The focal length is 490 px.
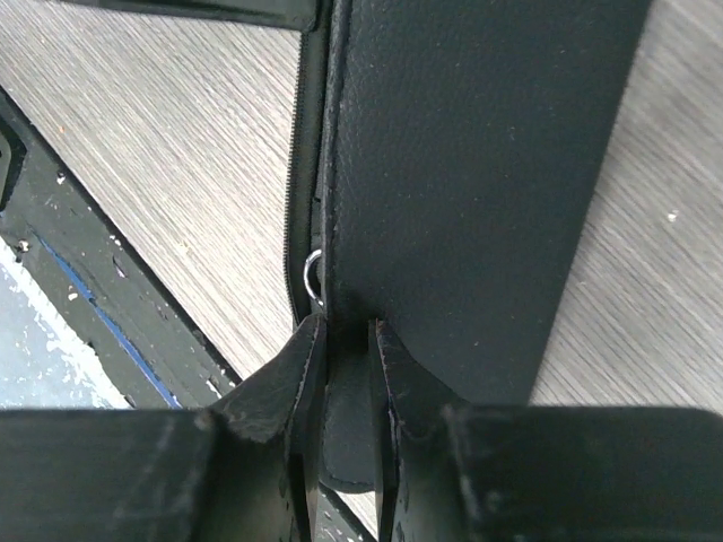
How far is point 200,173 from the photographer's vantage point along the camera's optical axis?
24.3 cm

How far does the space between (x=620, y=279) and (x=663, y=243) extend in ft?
0.057

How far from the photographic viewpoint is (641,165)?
0.490ft

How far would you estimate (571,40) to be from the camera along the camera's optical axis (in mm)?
132

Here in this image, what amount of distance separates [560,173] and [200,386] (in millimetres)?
243

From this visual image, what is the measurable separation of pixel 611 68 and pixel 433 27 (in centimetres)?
5.5

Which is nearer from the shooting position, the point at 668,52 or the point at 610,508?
the point at 610,508

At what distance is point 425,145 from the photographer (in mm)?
134

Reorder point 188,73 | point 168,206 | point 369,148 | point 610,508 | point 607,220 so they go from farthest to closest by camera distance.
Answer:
point 168,206, point 188,73, point 607,220, point 369,148, point 610,508

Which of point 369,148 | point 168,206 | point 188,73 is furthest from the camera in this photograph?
point 168,206

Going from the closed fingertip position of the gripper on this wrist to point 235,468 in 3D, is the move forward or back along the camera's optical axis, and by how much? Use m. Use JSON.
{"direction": "back", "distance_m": 0.104}

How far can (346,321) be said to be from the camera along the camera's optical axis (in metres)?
0.143

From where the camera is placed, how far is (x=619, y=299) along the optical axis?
0.165 metres

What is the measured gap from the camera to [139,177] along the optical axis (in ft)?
0.877

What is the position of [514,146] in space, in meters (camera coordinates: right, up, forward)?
(0.044, 0.036, 0.139)

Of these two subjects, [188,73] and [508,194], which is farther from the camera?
[188,73]

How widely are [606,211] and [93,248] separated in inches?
11.57

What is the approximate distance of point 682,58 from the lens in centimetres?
13.6

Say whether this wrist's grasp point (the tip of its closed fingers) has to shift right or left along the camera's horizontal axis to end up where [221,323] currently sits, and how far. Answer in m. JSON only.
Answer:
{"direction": "left", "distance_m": 0.075}

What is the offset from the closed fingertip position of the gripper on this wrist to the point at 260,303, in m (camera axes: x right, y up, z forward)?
(-0.049, 0.001, 0.102)

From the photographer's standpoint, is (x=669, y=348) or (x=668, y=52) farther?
(x=669, y=348)

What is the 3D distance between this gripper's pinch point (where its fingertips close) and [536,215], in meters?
0.067

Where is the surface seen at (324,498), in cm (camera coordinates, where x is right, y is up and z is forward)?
(-2.1, -13.0, 27.7)

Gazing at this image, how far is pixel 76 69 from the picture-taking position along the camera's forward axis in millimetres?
264

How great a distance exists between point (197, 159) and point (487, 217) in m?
0.157

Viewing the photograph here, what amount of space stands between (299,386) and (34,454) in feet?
0.193

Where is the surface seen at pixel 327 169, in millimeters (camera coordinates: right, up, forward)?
(-9, 28, 135)
